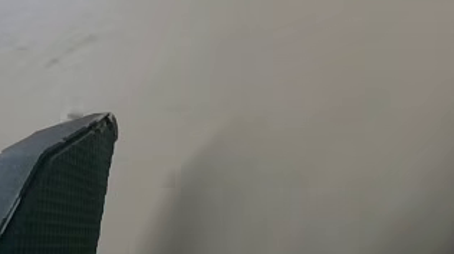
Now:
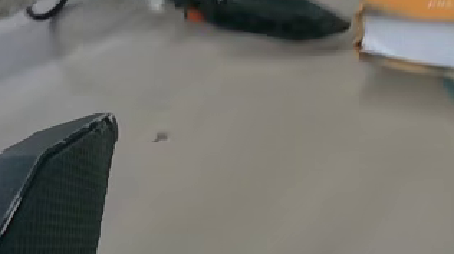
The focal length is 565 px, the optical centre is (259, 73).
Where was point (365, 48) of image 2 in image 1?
out of view
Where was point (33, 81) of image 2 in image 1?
out of view
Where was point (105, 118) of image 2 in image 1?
on the gripper
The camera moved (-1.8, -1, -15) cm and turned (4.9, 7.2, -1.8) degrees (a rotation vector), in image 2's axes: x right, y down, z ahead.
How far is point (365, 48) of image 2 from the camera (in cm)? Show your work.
Same point in image 1: out of view, so can't triangulate
Depth ~ 24.9 cm
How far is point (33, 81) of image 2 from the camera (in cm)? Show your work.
Same point in image 1: out of view, so can't triangulate
Depth ~ 35.0 cm
